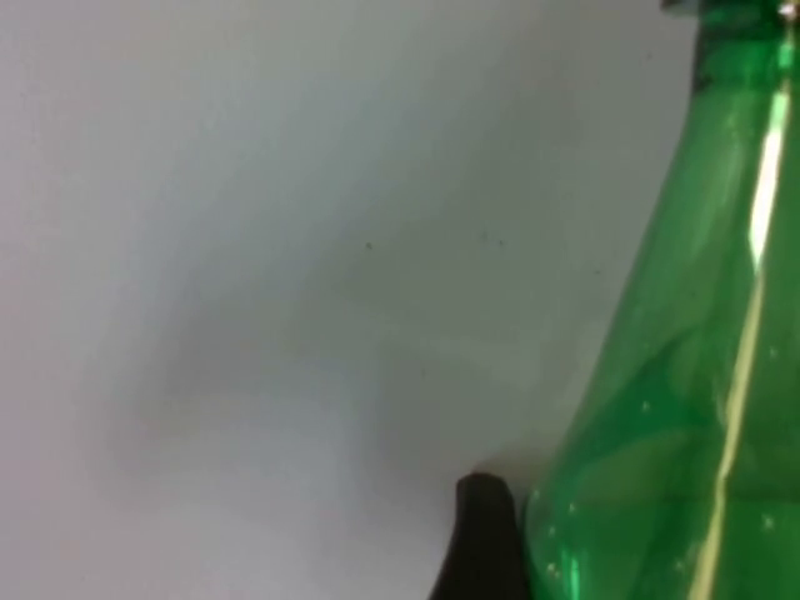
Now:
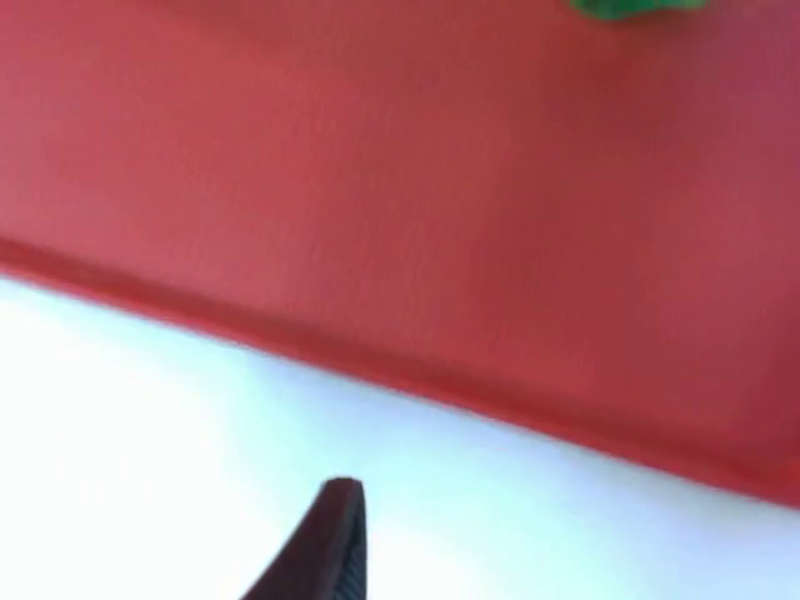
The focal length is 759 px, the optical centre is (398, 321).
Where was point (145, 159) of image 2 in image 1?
out of view
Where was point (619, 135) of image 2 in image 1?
out of view
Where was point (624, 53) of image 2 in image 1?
out of view
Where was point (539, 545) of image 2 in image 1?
out of view
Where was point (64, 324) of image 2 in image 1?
out of view
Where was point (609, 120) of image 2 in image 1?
out of view
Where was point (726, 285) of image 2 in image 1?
out of view
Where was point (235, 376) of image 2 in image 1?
out of view
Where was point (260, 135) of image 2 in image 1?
out of view
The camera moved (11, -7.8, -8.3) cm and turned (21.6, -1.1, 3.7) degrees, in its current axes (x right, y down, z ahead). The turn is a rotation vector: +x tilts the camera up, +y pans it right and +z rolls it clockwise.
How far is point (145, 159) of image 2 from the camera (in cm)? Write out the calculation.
Match in image 1: out of view, so can't triangulate
Depth ≈ 20.3 cm
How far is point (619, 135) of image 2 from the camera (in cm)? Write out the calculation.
Match in image 1: out of view, so can't triangulate
Depth ≈ 20.5 cm
